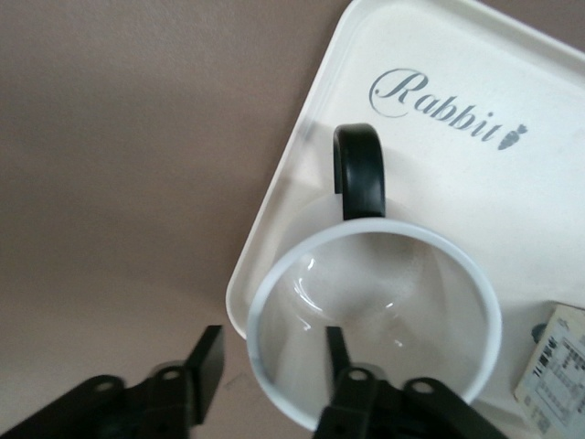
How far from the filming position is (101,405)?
0.334 feet

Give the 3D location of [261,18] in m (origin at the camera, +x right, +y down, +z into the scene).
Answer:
(-0.017, -0.107, 0.183)

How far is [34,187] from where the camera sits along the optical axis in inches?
8.43

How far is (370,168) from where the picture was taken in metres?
0.126

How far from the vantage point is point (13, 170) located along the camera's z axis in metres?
0.212

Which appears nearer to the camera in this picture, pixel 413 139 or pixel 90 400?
pixel 90 400

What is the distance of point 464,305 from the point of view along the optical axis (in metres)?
0.148

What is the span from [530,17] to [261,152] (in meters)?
0.153

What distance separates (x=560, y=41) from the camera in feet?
0.587

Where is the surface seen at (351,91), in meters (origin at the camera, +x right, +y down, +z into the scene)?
(0.030, -0.070, 0.187)

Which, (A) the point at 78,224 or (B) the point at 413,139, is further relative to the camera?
(A) the point at 78,224

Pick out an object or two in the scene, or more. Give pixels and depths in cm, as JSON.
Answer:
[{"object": "cup", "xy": [384, 302], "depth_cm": 21.8}]

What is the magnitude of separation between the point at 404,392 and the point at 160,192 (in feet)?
0.555

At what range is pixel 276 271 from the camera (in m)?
0.123

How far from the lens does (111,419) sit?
10.4cm

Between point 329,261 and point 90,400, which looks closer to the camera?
point 90,400

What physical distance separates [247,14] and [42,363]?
0.877ft

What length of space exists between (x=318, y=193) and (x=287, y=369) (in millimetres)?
95
